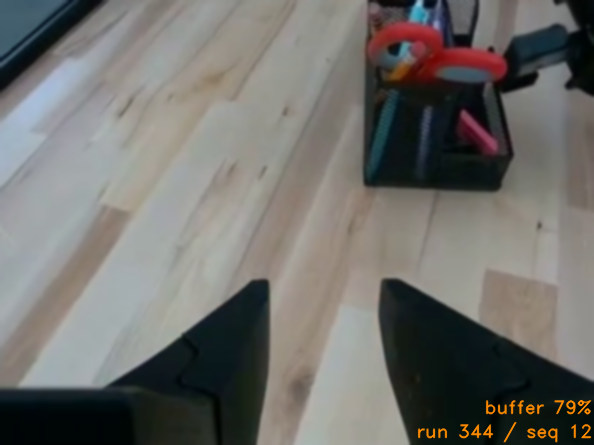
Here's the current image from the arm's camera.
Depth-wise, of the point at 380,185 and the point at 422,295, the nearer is the point at 422,295.
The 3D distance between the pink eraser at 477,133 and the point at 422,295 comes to 29.5 cm.
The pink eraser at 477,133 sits 35.7 cm from the camera.
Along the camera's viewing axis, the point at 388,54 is 27.7 cm out.
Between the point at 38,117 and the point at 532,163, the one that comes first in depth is the point at 532,163.
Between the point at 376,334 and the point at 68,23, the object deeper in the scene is the point at 68,23.
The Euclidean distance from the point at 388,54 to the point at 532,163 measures 18.4 cm.
